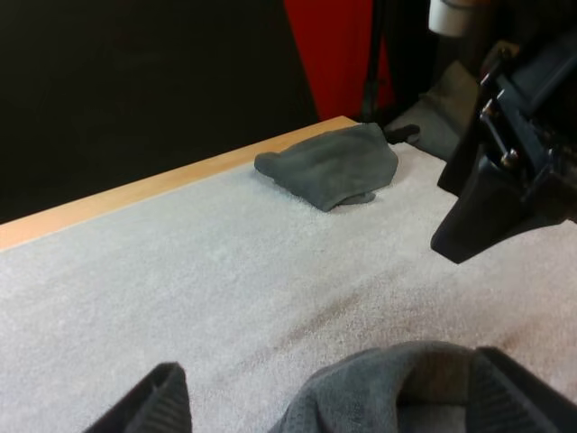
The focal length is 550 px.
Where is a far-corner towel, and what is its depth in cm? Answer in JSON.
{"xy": [329, 164], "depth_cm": 54.7}
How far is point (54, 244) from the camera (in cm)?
48.8
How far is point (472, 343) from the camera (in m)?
0.411
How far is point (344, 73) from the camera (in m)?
0.929
